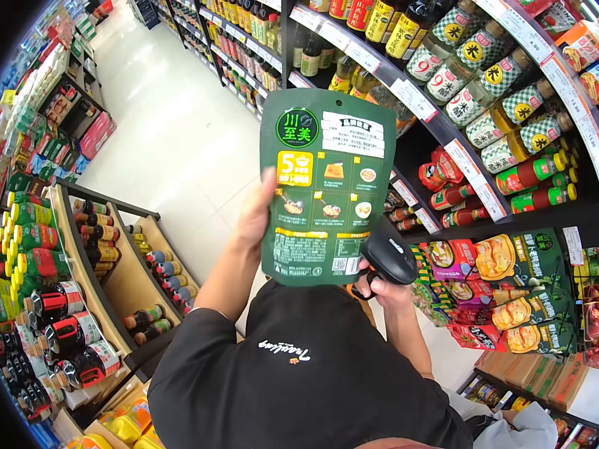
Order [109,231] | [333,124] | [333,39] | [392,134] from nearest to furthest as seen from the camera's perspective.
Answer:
[333,124] → [392,134] → [333,39] → [109,231]

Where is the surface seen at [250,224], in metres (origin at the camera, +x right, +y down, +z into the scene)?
(-0.061, 0.000, 0.287)

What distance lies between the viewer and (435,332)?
1546 mm

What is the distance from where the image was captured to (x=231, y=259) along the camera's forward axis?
33.1cm

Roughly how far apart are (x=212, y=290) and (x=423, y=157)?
3.739 feet

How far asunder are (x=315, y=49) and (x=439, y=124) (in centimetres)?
45.0

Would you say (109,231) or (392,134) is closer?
(392,134)

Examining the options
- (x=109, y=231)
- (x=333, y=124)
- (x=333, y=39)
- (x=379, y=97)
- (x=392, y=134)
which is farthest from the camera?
(x=109, y=231)

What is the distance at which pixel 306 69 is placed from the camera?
2.116 feet

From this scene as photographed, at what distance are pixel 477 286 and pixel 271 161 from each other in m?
0.719

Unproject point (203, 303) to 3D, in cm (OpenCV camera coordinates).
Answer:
(-16.7, 13.3, 35.8)

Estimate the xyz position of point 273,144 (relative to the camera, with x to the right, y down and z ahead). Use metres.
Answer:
(-0.031, -0.093, 0.258)

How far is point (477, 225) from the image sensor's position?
487 mm

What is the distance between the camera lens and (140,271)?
807mm

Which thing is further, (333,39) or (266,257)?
(333,39)

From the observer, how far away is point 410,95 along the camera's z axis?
39.1cm

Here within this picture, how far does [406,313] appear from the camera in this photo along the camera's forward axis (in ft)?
1.128

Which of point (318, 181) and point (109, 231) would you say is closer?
point (318, 181)

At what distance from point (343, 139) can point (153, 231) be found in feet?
4.349

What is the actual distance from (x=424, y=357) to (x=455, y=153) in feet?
1.415

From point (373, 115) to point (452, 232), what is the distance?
50.7 centimetres

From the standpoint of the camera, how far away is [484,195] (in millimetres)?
383

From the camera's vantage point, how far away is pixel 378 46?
367 millimetres
